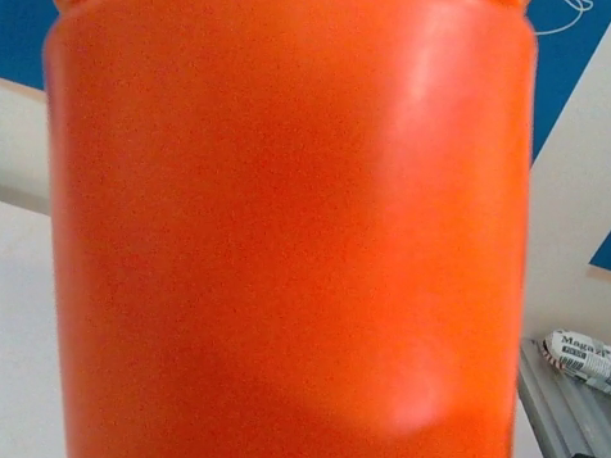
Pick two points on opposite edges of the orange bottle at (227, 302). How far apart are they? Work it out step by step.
True size: about 5.1 cm
Opposite edges: (58, 302), (520, 302)
Apparent size = 520 - 58 = 462 px
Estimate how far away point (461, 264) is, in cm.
5.0
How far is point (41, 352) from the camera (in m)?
0.422
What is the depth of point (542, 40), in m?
0.499
